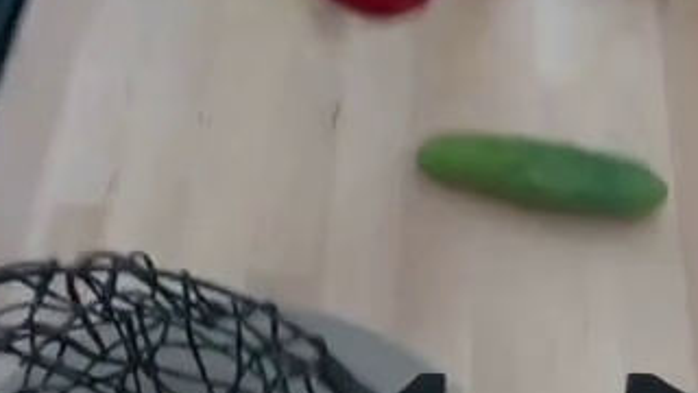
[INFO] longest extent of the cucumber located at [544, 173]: 16.5 centimeters
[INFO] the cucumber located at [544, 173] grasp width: 4.6 centimeters
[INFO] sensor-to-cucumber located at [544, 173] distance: 45.0 centimeters
